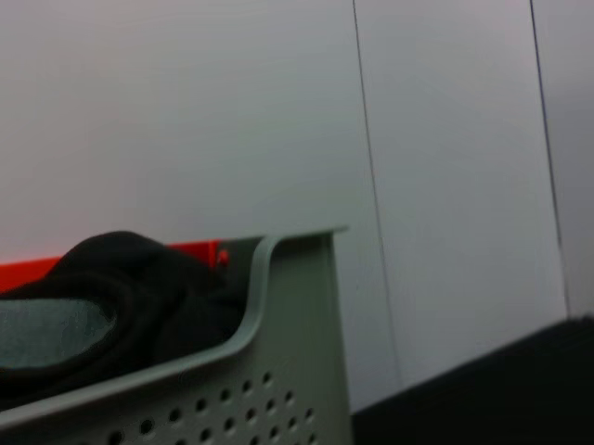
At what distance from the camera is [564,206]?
0.874 m

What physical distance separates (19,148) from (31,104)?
0.035 m

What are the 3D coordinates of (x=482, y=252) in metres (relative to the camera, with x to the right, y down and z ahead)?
(0.251, 0.036, 0.746)

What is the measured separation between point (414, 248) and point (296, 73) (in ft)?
0.815

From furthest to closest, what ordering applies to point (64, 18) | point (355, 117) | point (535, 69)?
point (535, 69)
point (355, 117)
point (64, 18)

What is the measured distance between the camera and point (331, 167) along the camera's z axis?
603mm

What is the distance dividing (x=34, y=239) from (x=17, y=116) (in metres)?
0.091

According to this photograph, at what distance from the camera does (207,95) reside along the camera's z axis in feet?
1.689

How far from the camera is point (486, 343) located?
73.3 centimetres

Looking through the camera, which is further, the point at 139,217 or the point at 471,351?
the point at 471,351

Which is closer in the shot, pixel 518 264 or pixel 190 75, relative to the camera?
pixel 190 75

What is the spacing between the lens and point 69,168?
0.435 meters

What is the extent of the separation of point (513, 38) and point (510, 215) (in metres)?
0.267

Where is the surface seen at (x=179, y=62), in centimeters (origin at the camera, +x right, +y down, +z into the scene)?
(-9.8, -14.4, 50.0)

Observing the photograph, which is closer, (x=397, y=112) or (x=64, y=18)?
(x=64, y=18)

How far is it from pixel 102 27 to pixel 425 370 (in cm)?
49.7

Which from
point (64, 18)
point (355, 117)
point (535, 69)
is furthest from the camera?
point (535, 69)

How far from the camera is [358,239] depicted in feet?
2.023

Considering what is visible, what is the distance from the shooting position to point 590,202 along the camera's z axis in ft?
2.798

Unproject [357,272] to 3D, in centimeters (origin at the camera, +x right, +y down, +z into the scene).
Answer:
(7.2, 5.0, 60.6)

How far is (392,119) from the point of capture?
66.8 cm

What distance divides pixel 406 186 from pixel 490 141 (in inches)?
7.41

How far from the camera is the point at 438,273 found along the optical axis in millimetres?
693
